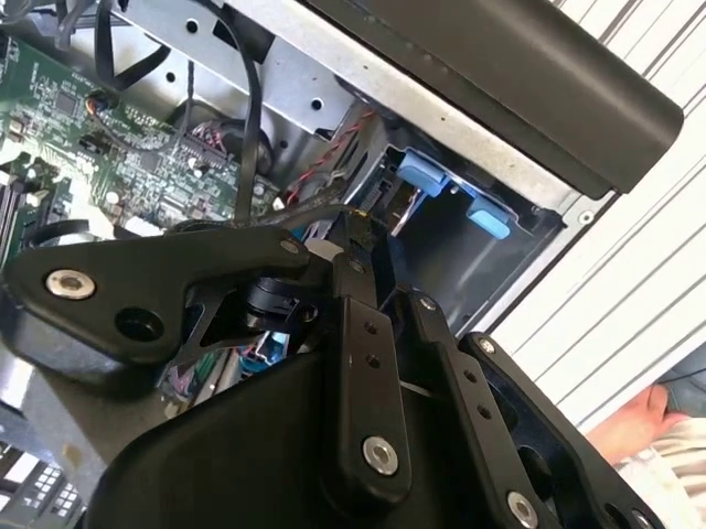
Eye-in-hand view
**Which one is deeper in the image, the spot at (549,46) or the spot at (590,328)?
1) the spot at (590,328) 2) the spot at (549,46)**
1

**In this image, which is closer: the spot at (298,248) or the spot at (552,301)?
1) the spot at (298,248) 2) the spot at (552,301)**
1

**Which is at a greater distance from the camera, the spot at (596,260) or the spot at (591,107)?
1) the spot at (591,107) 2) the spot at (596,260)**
2

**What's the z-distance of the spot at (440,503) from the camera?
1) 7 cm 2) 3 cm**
1

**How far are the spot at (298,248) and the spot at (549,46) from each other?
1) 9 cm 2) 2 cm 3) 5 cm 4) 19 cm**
1

